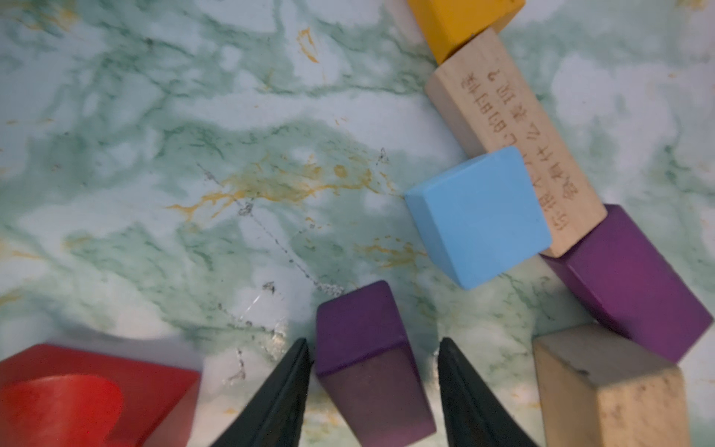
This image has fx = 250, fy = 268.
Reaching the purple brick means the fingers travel 0.3 cm left, 1.6 cm up and 0.3 cm back.
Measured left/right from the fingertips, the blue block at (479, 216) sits 3.5 cm right.
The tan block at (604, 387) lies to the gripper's right.
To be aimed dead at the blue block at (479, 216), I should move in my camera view up.
